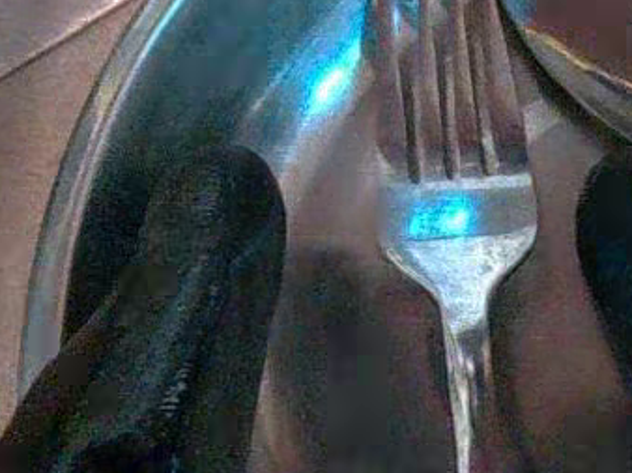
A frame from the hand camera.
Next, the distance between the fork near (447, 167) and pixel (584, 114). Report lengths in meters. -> 0.024
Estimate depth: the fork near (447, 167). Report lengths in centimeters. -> 10.9
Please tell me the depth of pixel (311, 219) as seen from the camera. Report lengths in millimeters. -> 122
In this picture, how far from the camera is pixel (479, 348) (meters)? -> 0.098
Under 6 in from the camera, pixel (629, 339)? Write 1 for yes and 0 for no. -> 1
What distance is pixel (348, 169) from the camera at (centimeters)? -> 12.1
